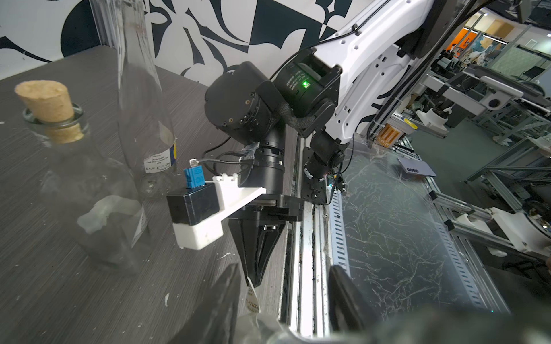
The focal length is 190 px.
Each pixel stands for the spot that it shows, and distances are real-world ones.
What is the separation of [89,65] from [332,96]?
0.71 metres

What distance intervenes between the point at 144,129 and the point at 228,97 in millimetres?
172

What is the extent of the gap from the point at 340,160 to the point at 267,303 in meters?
0.46

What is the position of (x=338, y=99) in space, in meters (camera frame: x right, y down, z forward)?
(0.080, -0.086, 0.270)

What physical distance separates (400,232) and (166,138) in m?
0.60

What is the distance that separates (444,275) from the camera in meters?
0.49

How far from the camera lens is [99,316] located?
25.4 centimetres

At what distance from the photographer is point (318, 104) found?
0.794 ft

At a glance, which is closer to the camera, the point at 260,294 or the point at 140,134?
the point at 140,134

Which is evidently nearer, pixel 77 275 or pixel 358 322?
pixel 358 322

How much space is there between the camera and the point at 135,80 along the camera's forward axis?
0.24 m

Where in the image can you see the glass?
(268,327)

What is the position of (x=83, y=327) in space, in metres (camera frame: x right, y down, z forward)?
(-0.249, 0.193, 0.244)

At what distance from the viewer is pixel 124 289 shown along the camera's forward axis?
27.8 cm

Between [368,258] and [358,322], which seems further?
[368,258]

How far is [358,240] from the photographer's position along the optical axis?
468 millimetres

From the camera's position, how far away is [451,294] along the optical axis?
0.46m

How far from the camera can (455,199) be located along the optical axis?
0.69 meters
